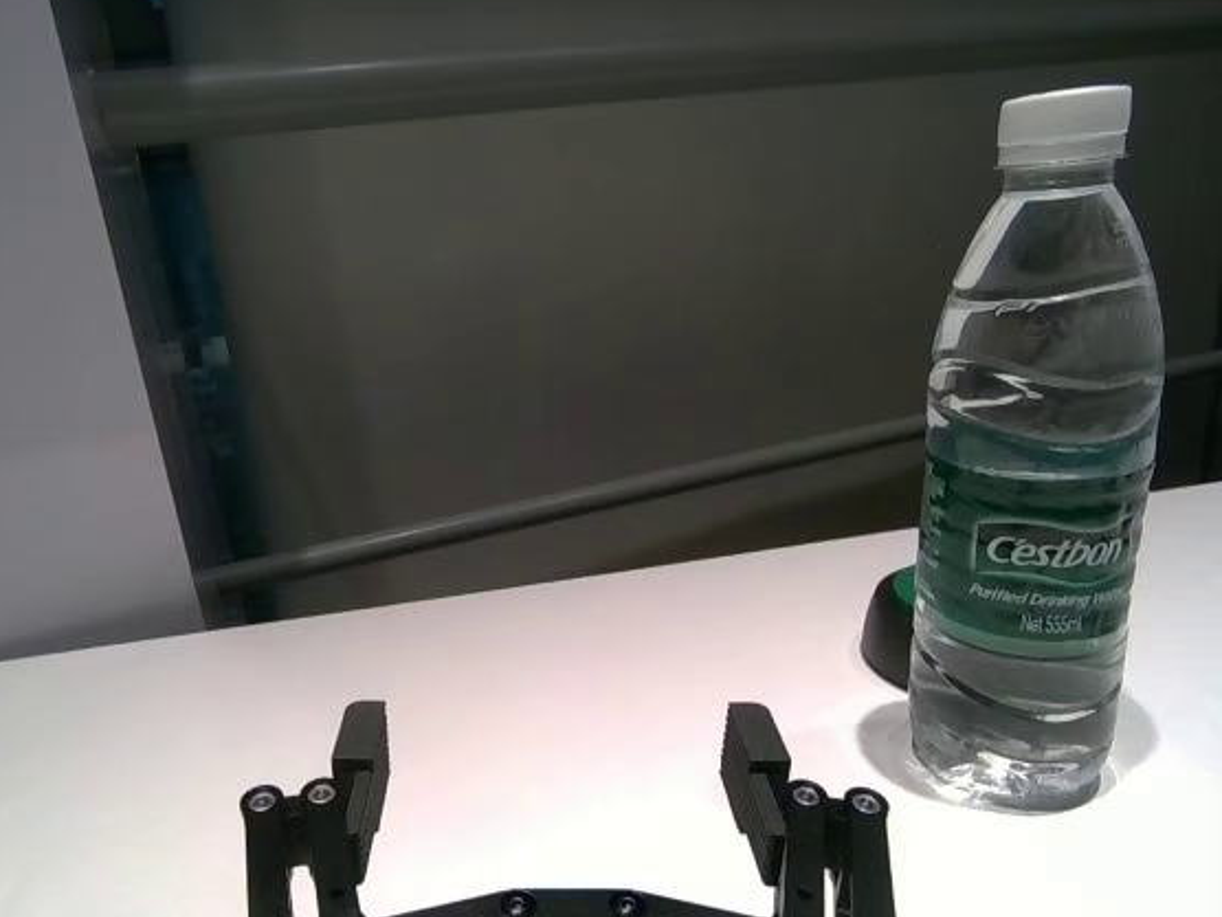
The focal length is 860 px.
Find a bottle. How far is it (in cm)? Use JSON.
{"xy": [1049, 341], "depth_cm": 24.5}
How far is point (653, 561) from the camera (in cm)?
101.6
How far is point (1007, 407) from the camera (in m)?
0.255
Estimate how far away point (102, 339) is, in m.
0.458
